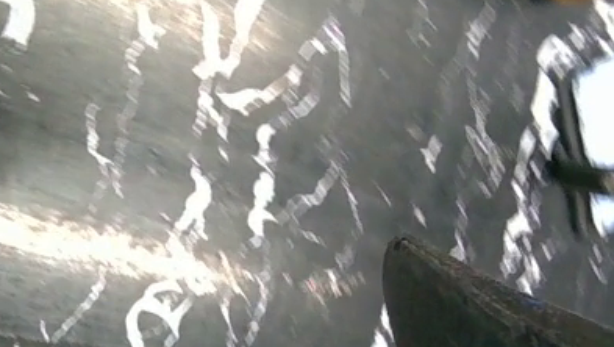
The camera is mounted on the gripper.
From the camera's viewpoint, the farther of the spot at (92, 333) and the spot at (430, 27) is the spot at (430, 27).
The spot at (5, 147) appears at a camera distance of 27 cm.
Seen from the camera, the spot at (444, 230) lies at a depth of 39 cm.
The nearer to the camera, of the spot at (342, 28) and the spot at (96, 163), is the spot at (96, 163).
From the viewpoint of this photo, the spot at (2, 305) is 28 cm away.
